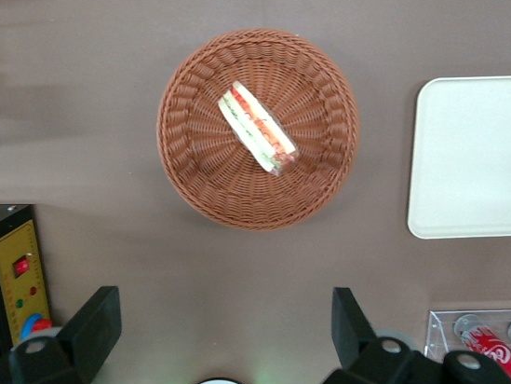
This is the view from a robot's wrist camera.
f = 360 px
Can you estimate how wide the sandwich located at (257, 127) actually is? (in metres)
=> Roughly 0.053 m
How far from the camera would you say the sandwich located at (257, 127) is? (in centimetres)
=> Roughly 48.5 cm
